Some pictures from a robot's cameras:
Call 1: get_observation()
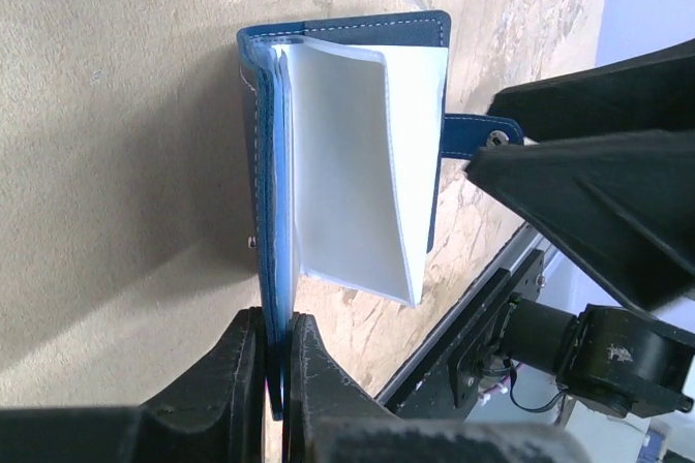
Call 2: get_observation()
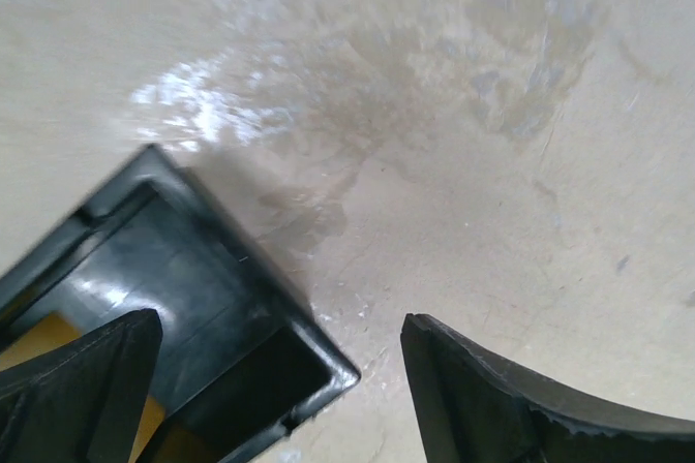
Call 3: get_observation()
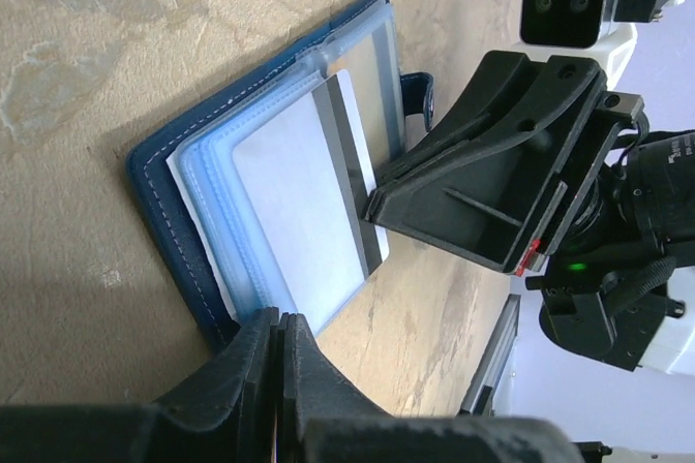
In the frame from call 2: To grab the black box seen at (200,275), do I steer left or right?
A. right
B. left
B
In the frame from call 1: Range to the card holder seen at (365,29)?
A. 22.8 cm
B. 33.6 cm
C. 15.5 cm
C
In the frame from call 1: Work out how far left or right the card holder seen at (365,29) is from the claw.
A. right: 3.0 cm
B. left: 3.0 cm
A
